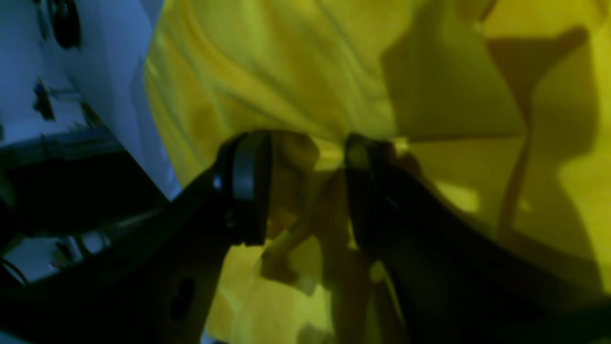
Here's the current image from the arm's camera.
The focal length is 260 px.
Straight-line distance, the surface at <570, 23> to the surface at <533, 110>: two centimetres.
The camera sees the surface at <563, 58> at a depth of seven centimetres.
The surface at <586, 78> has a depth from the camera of seven centimetres.
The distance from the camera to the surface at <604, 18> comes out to six centimetres.
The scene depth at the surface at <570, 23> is six centimetres.
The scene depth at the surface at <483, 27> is seven centimetres.
